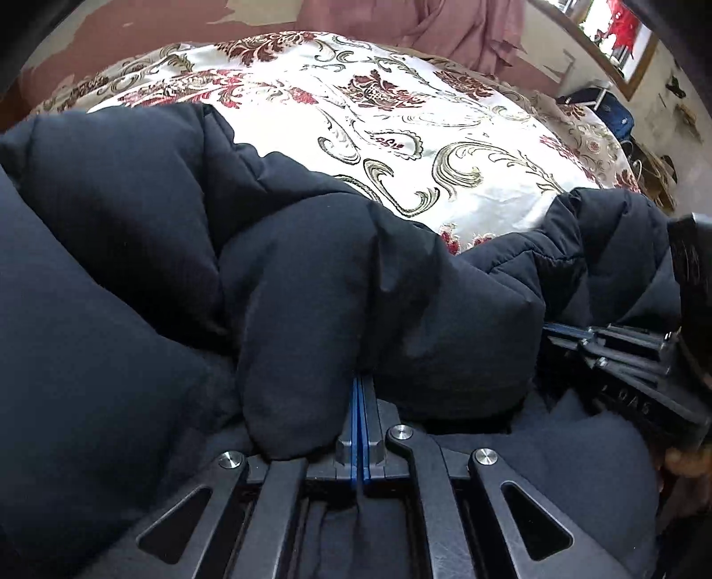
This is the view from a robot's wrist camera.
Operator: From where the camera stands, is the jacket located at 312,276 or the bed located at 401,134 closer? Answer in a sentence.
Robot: When the jacket located at 312,276 and the bed located at 401,134 are compared by distance to the camera, the closer is the jacket.
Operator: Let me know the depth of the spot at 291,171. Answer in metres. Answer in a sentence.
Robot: Relative to the camera, the spot at 291,171 sits at a depth of 0.092 m.
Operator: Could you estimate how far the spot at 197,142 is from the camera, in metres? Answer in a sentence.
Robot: The range from the camera to the spot at 197,142 is 0.079 m.
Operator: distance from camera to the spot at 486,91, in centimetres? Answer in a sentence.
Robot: From the viewpoint of this photo, the spot at 486,91 is 40.0 cm away.
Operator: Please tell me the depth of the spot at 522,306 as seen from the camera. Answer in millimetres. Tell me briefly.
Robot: The spot at 522,306 sits 105 mm from the camera.
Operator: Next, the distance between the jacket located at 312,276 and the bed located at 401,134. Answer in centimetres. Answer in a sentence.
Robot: Measured in 3D, the distance from the jacket located at 312,276 to the bed located at 401,134 is 22.6 cm.
